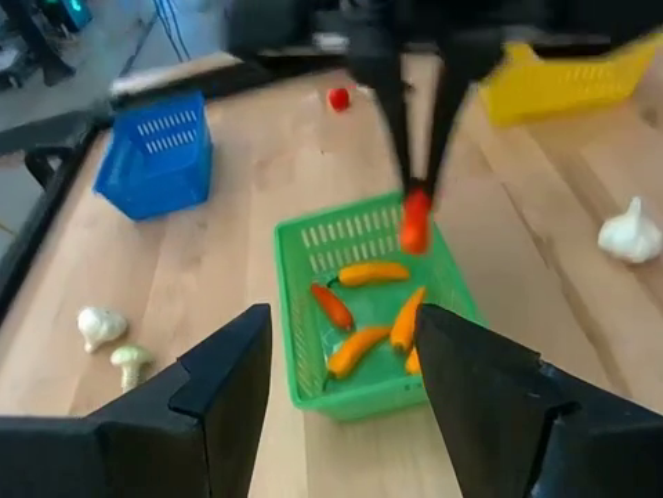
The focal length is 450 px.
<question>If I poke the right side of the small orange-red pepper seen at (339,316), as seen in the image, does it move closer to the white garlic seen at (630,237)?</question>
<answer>no</answer>
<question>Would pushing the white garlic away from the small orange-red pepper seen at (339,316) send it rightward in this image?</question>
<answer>yes</answer>
